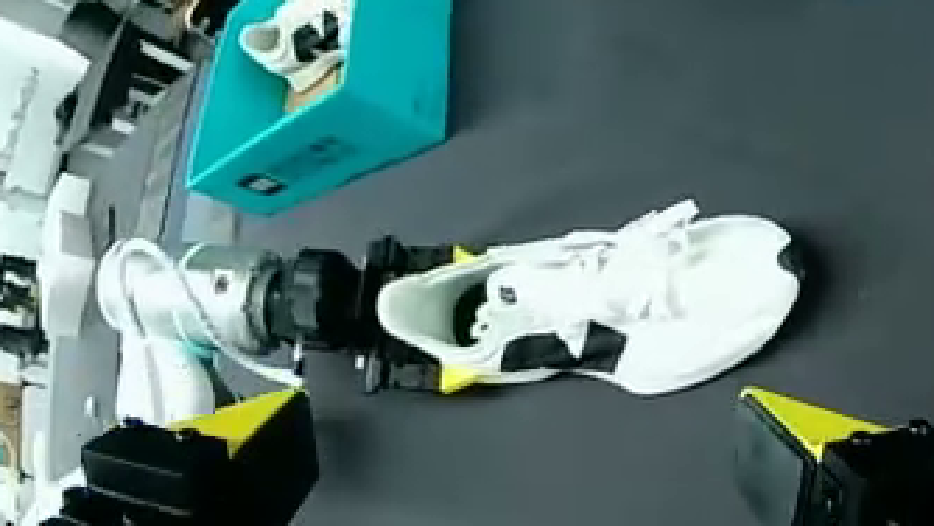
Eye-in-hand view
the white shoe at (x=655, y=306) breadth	10.4 centimetres
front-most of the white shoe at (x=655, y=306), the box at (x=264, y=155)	the white shoe
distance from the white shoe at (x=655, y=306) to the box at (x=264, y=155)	47.7 centimetres
